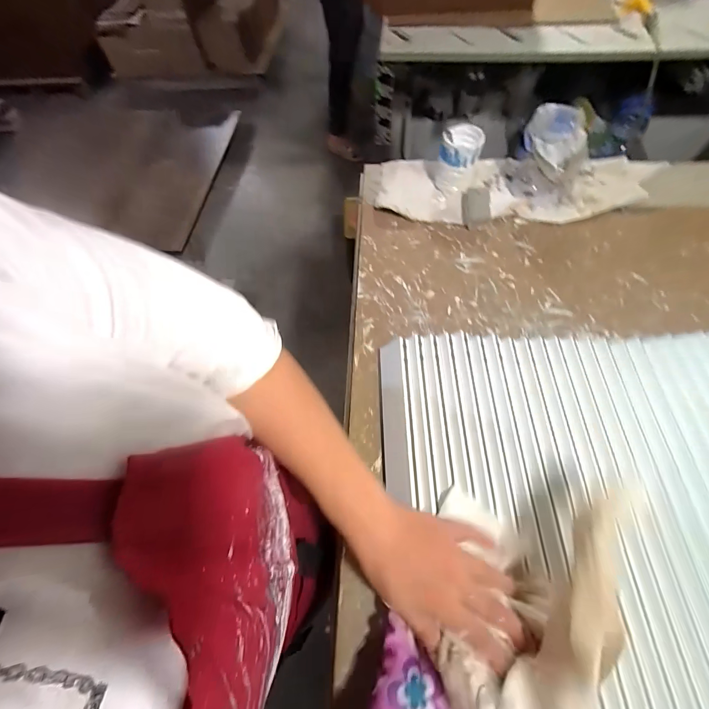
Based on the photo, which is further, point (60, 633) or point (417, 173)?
point (417, 173)

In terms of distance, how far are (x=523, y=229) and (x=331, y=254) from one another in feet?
4.212

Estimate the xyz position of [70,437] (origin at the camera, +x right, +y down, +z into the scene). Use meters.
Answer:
(-0.114, 0.033, 0.136)

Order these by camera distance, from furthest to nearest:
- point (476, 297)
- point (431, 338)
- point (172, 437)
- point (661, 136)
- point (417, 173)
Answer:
point (661, 136) → point (417, 173) → point (476, 297) → point (431, 338) → point (172, 437)

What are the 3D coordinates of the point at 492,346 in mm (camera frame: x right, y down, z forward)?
(175, -10, 428)

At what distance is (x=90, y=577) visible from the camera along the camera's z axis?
13.5 centimetres

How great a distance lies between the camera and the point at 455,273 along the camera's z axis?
0.529 meters

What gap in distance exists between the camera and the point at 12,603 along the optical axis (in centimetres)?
12.2

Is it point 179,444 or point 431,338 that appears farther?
point 431,338

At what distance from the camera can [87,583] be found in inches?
5.30

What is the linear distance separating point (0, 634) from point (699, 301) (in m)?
0.743

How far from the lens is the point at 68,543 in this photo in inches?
5.16

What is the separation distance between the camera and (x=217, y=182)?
2258mm

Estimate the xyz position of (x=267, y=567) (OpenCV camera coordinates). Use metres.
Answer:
(-0.062, 0.152, 0.240)

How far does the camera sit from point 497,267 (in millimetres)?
532

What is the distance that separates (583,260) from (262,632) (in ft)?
2.022

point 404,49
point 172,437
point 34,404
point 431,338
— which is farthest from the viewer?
point 404,49

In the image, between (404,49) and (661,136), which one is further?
(661,136)

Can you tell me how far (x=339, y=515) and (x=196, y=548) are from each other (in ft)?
0.444

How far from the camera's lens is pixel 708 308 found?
479 millimetres

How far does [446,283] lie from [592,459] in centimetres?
29.6

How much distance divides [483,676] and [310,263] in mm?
1732

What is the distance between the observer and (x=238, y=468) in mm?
221
